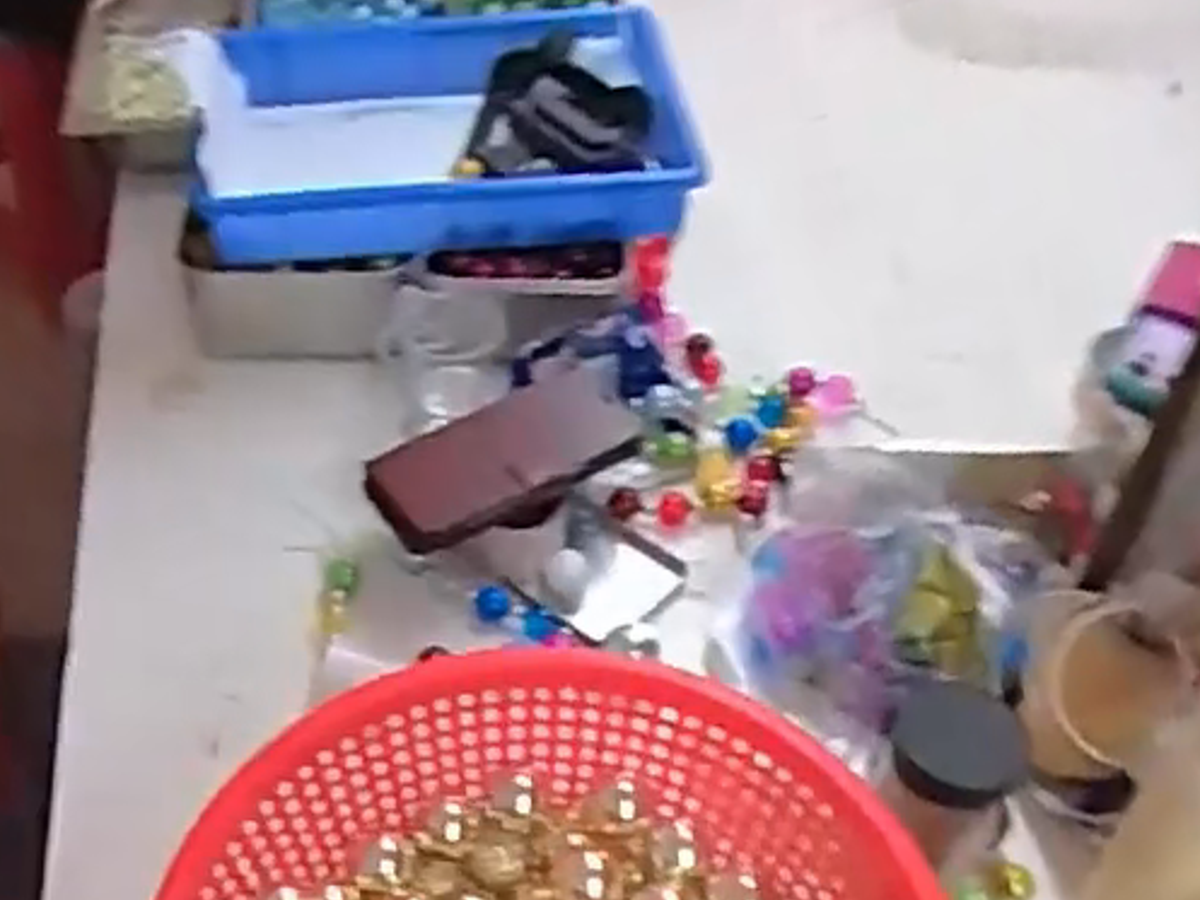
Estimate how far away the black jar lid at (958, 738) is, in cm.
71.6
